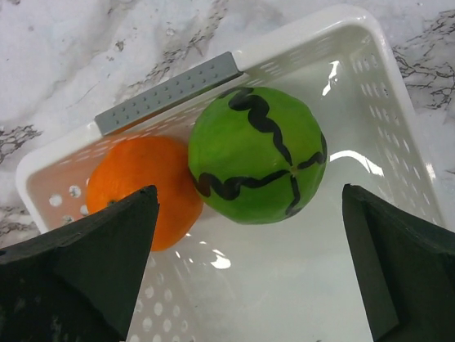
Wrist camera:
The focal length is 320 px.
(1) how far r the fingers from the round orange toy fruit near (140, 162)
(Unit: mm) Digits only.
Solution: 75
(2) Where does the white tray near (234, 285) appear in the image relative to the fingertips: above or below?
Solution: below
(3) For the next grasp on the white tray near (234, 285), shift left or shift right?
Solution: left
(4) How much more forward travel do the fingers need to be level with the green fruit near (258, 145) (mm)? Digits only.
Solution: 20
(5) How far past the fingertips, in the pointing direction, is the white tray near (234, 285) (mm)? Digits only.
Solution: 5
